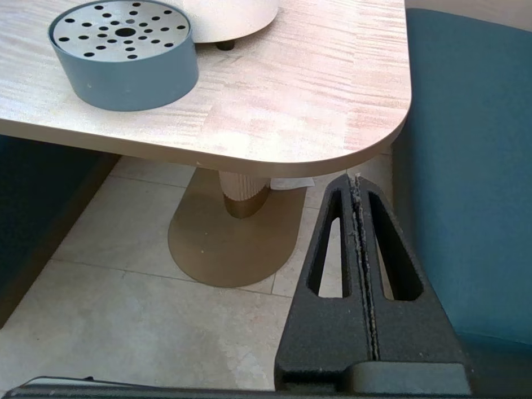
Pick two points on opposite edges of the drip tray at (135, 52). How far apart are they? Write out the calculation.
True size ~ 11.2 cm
Edge pixels: (62, 67), (193, 41)
Size in the image = sqrt((193 - 62)**2 + (67 - 41)**2) = 134 px
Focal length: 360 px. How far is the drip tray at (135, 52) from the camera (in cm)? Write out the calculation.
Depth = focal length * true size / size in the image = 360 * 11.2 / 134 = 30.1 cm
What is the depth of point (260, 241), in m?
1.129
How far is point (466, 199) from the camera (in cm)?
72.2
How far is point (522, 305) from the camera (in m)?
0.593
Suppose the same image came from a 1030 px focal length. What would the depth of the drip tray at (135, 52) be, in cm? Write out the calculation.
Depth = focal length * true size / size in the image = 1030 * 11.2 / 134 = 86.1 cm
